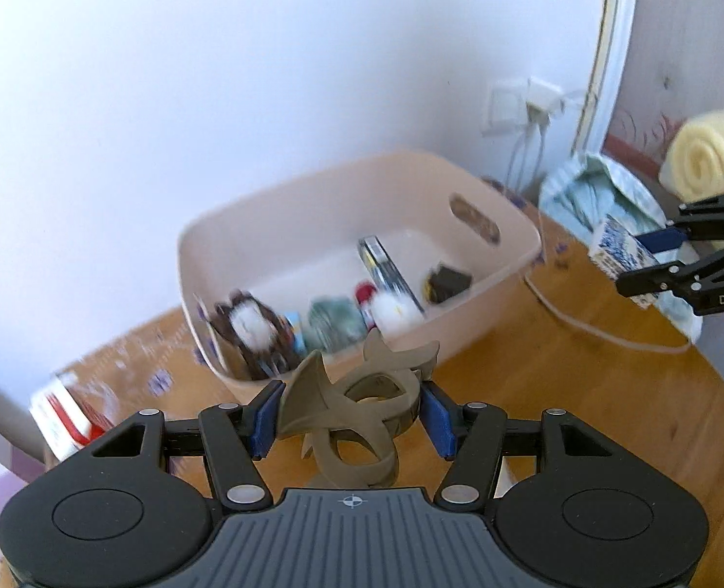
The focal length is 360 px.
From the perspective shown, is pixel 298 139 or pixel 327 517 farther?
pixel 298 139

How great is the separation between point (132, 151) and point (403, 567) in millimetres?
335

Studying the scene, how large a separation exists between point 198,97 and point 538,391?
15.32 inches

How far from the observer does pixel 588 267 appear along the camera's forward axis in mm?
390

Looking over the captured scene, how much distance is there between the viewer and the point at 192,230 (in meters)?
0.29

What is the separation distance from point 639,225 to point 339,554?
65.2 cm

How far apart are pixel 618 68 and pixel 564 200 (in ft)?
1.15

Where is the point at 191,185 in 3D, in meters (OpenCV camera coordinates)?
(-0.156, -0.101, 0.300)

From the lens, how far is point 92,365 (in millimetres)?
325

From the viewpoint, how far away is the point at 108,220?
27.2cm

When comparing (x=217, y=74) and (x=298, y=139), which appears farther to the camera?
(x=298, y=139)

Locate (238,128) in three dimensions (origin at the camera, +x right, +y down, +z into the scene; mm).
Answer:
(-110, -150, 292)

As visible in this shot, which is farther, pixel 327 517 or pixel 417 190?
pixel 417 190

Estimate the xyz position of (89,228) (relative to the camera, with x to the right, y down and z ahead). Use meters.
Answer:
(-0.250, -0.064, 0.264)

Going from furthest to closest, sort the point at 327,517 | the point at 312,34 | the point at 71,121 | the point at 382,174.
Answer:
the point at 382,174 > the point at 312,34 > the point at 71,121 > the point at 327,517

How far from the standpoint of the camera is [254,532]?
4.9cm

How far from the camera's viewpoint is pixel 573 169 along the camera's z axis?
1.648 ft

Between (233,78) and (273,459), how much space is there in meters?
0.32

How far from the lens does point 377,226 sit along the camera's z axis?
393 millimetres

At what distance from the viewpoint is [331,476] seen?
0.379ft

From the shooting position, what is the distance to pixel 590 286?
369mm

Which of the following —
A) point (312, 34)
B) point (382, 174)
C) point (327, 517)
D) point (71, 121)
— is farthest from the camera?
point (382, 174)

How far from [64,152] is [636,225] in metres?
0.75
